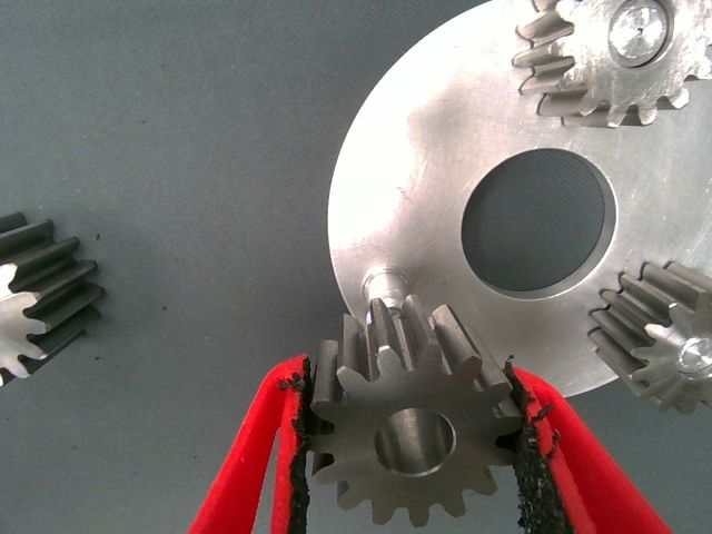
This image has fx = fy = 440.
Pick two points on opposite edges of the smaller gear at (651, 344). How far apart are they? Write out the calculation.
Actual size ≈ 4.6 cm
Edges: (651, 265), (651, 401)
Apparent size = 401 - 265 = 136 px
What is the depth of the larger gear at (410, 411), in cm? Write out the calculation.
Actual size ≈ 3.8 cm
Edges: (313, 411), (517, 411)
Apparent size = 517 - 313 = 204 px
Distance = focal length × actual size / apparent size = 440 × 3.8 / 204 = 8.2 cm
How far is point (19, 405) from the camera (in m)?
0.18
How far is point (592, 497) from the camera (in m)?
0.07
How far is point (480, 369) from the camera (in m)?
0.08
